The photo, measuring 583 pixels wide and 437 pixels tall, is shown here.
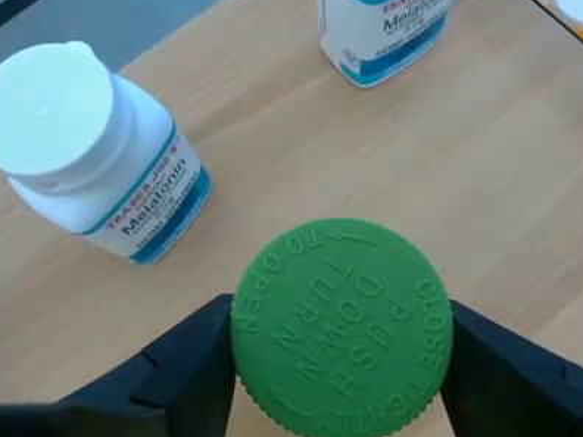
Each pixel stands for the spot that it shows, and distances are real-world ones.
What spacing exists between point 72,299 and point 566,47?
23.5cm

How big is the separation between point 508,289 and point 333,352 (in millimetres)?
119

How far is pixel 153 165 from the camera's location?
0.15m

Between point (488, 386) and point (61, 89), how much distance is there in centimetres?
12.1

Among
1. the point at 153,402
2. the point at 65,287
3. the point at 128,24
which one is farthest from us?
the point at 128,24

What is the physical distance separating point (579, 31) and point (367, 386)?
0.33 metres

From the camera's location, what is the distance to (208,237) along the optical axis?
197 mm

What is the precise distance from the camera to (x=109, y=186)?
139 millimetres

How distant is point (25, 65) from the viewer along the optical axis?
0.416ft

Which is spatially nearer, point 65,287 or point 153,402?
point 153,402

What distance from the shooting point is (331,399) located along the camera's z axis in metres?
0.09

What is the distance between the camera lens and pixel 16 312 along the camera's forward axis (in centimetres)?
19.0

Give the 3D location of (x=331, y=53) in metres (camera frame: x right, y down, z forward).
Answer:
(0.018, -0.071, 0.209)

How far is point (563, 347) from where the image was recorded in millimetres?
311

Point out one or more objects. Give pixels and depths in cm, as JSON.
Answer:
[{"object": "shelf", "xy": [530, 162], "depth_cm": 19.7}]

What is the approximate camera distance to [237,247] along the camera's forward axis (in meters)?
0.20

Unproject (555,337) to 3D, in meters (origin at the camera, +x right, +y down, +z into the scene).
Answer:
(0.178, 0.080, 0.313)

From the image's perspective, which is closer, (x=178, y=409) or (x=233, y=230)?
(x=178, y=409)
